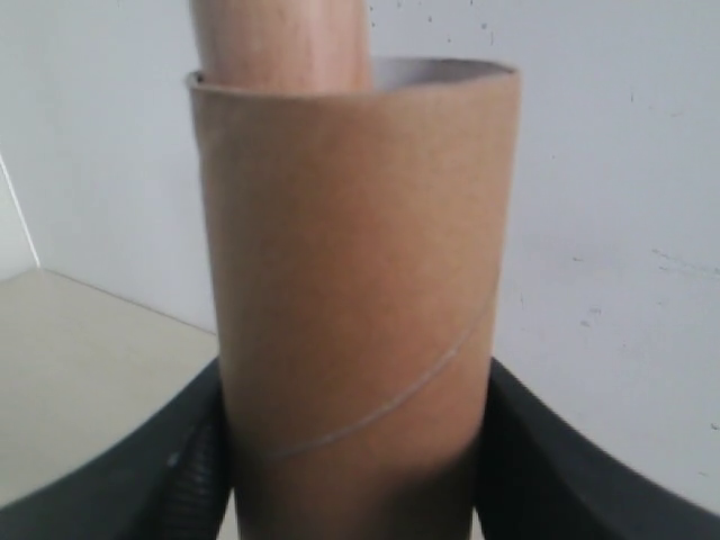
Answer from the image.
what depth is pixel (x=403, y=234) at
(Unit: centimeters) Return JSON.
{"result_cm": 6}

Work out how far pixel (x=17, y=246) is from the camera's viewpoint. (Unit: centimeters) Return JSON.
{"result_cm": 77}

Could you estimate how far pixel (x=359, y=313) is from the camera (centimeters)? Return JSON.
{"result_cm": 6}

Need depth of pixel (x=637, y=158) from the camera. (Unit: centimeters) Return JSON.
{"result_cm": 25}

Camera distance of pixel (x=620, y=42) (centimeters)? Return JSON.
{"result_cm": 23}

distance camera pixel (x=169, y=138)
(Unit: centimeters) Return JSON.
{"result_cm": 48}

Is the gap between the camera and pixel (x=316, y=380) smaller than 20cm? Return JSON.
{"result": true}

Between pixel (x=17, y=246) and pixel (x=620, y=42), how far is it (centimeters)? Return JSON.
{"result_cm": 80}

